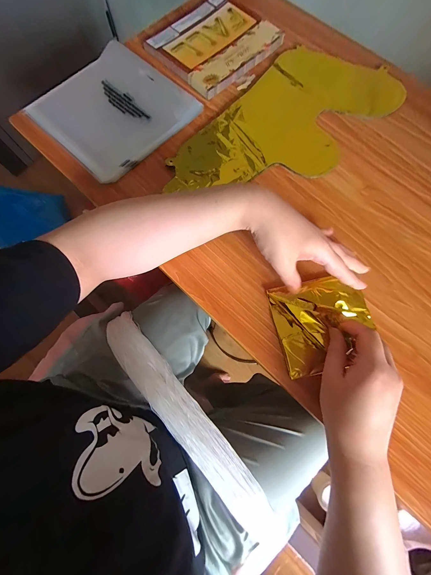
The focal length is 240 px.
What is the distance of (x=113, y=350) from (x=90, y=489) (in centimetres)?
23.8

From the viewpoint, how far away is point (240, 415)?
0.516 m

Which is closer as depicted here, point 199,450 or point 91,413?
point 91,413

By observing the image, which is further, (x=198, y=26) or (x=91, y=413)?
(x=198, y=26)

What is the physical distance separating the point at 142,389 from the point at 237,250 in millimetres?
296

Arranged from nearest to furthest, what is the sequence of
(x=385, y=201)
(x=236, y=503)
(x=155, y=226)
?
(x=155, y=226), (x=385, y=201), (x=236, y=503)

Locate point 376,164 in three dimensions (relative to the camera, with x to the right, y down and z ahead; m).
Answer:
(0.251, -0.191, 0.373)

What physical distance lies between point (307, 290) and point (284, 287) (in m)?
0.031

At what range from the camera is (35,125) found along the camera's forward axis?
1.232 ft

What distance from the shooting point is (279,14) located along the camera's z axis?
18.36 inches

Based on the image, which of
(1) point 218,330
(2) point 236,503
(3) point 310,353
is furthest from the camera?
(1) point 218,330

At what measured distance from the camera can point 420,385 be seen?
11.47 inches

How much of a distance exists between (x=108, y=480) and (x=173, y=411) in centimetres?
17.5

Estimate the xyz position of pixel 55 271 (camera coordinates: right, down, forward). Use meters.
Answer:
(-0.185, -0.018, 0.274)

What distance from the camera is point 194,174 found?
0.363 m

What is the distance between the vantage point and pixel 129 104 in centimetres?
37.9

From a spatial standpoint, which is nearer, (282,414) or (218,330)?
(282,414)

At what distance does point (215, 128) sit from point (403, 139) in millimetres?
302

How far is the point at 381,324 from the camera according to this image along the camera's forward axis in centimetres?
31.2

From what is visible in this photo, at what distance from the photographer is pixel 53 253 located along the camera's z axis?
0.269 m

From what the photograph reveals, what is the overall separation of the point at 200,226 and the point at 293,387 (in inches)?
8.70

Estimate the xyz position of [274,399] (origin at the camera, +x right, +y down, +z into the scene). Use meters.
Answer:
(0.126, 0.240, 0.512)

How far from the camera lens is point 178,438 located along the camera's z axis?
40.9cm
